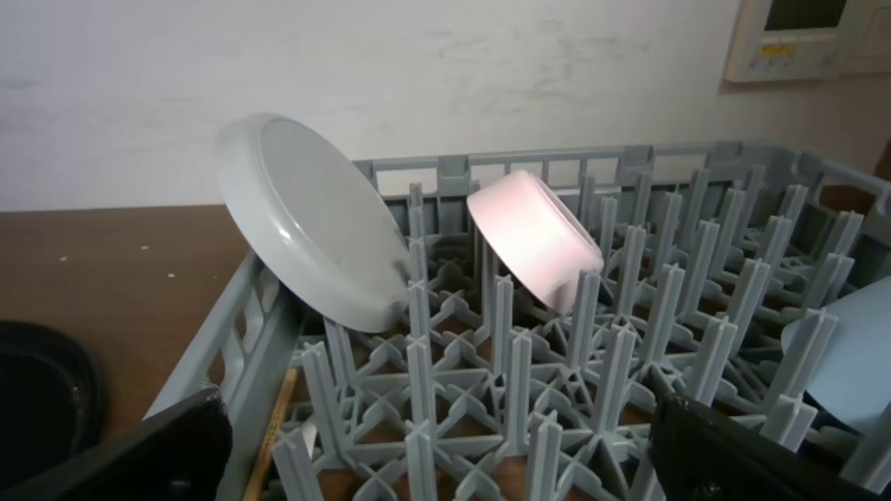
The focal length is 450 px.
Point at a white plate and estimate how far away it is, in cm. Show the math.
Position in the image: (311, 213)
Edge pixels: (229, 125), (399, 314)
Size in pixels = sqrt((399 - 229)**2 + (314 - 125)**2) = 254 px
Actual size ~ 16.2 cm
Depth = focal length * actual size / size in pixels = 450 * 16.2 / 254 = 28.7 cm
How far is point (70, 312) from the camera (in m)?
0.423
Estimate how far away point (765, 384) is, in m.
0.297
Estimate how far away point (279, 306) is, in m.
0.320
